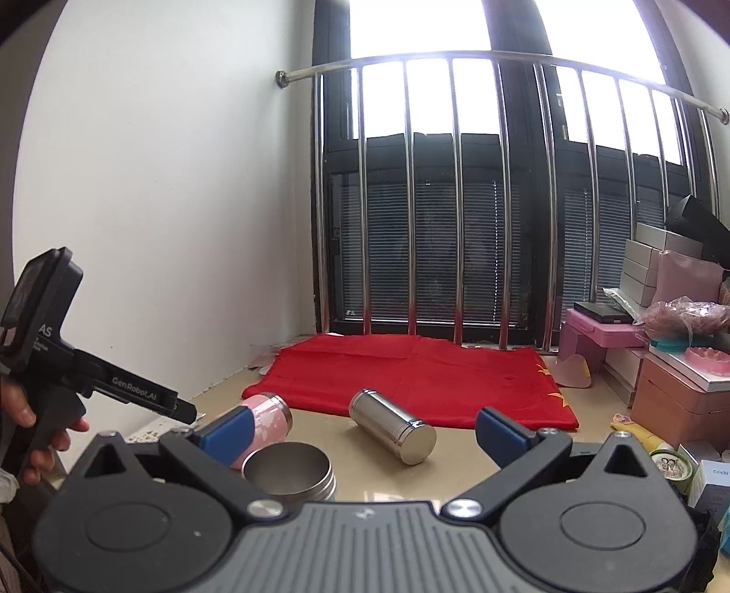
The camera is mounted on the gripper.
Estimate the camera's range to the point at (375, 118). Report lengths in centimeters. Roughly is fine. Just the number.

87

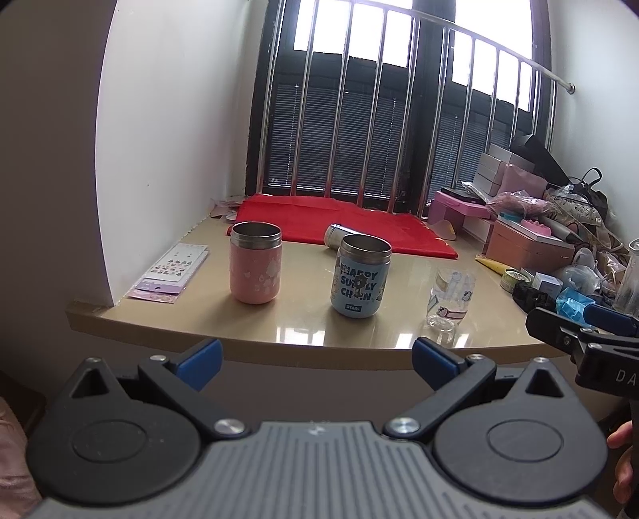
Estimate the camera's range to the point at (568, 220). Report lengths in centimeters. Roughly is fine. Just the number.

75

